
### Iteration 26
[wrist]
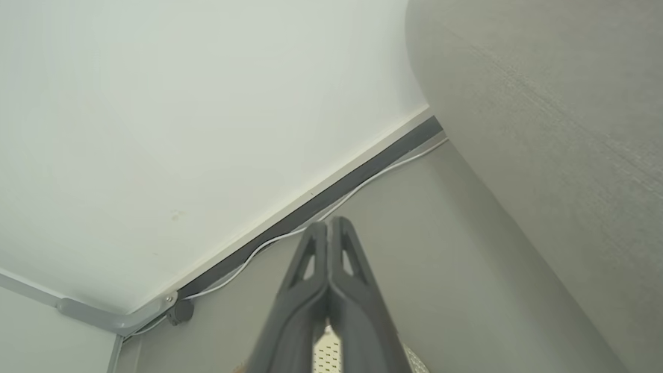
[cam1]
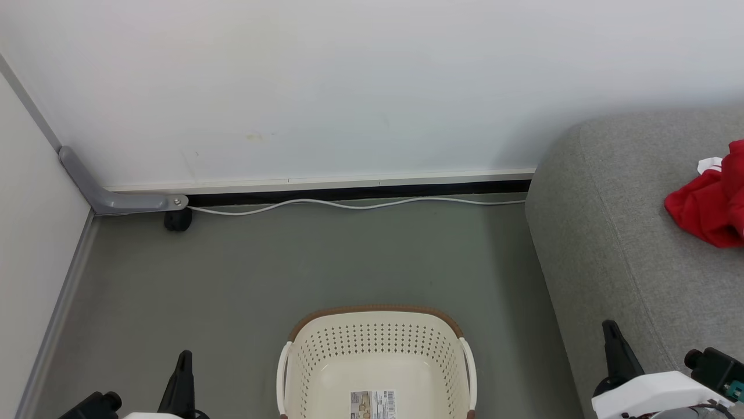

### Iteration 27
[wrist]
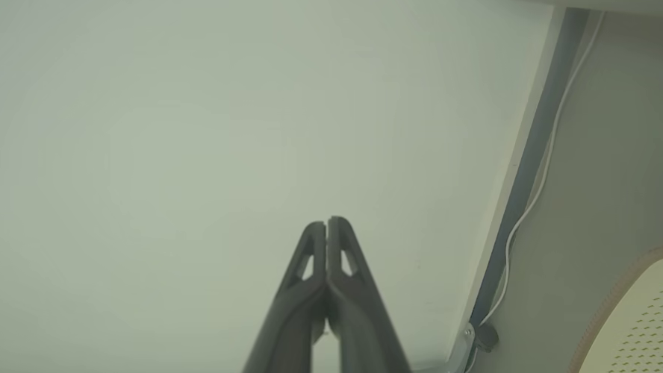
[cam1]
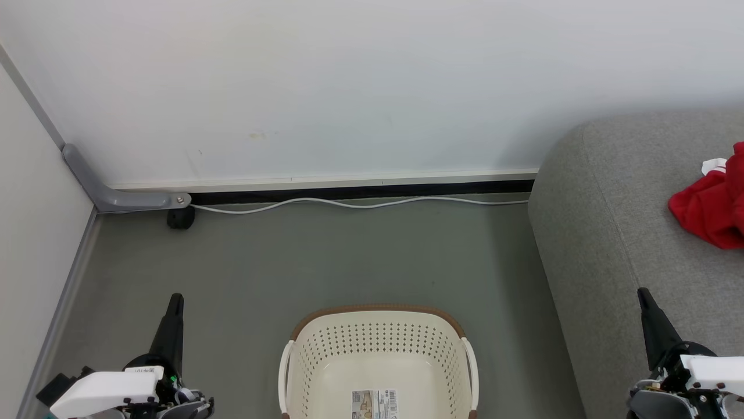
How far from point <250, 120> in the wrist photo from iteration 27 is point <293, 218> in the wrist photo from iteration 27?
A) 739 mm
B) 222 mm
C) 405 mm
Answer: B) 222 mm
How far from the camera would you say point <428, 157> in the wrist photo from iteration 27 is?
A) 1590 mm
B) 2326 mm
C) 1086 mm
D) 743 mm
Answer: D) 743 mm
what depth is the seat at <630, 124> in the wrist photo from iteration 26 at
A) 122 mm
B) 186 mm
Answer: B) 186 mm
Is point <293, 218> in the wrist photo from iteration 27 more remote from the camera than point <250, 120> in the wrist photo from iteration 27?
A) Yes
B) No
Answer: A) Yes
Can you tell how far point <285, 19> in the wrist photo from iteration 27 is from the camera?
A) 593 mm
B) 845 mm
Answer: A) 593 mm
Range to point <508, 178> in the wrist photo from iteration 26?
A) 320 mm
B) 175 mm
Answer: A) 320 mm
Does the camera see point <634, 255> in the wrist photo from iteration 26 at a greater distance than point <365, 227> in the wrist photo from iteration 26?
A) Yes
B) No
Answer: B) No
